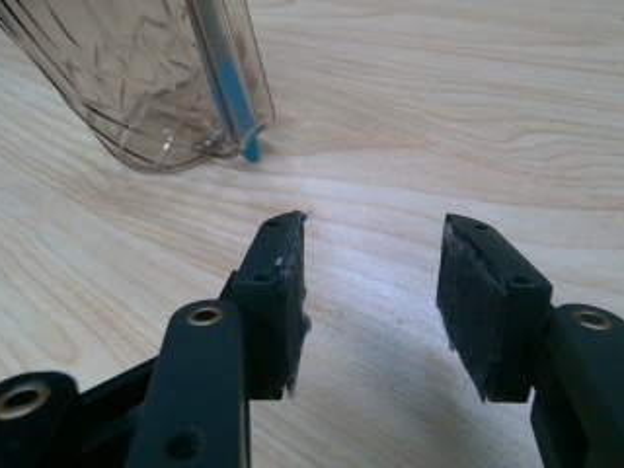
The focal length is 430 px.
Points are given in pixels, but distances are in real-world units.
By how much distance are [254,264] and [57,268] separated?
13.0cm

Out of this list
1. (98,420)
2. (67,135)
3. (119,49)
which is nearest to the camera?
(98,420)

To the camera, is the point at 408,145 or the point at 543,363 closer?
the point at 543,363

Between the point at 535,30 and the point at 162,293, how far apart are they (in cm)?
21.2

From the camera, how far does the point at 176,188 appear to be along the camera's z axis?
0.616 feet

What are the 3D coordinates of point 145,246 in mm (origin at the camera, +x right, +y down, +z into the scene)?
(-66, 5, 172)

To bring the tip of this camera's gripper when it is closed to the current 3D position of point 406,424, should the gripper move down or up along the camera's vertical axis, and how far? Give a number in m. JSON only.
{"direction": "down", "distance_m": 0.045}

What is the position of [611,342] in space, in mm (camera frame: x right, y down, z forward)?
(44, 16, 60)

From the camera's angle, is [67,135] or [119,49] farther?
[67,135]

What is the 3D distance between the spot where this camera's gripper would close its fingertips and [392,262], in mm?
34

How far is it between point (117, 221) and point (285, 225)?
4.50 inches

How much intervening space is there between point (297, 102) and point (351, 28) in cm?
6.7

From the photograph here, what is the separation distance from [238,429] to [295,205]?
122 mm

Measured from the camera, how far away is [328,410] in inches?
4.73

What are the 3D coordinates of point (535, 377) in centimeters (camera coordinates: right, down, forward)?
(3.8, 2.5, 7.0)

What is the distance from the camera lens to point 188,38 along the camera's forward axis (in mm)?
145

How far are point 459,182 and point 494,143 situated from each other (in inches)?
1.00

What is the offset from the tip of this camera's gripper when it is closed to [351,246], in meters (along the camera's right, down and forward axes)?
(-0.002, -0.002, 0.039)

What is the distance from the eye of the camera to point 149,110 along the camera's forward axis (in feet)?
0.55

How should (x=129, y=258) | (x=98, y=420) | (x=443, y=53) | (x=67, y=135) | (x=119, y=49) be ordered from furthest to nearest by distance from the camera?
(x=67, y=135)
(x=443, y=53)
(x=129, y=258)
(x=119, y=49)
(x=98, y=420)

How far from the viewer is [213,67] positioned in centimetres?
13.5

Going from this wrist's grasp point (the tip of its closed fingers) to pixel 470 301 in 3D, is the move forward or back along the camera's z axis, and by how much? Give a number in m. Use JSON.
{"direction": "back", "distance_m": 0.029}

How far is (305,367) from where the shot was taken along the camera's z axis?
0.13 metres

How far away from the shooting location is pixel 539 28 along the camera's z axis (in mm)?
204

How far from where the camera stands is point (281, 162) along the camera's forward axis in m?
0.18

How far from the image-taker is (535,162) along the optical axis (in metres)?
0.16

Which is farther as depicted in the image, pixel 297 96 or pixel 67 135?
pixel 67 135
